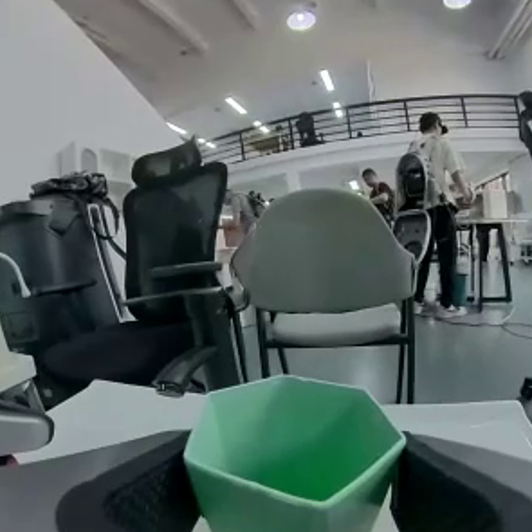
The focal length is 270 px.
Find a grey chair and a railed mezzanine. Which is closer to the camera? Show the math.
Grey chair: pixel (325, 255), depth ≈ 58.0 cm
Railed mezzanine: pixel (388, 116), depth ≈ 491.9 cm
Comparison: 58.0 < 491.9
Closer: grey chair
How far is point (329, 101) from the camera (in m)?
5.194
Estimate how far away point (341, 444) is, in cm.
10.7
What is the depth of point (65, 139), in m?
1.798
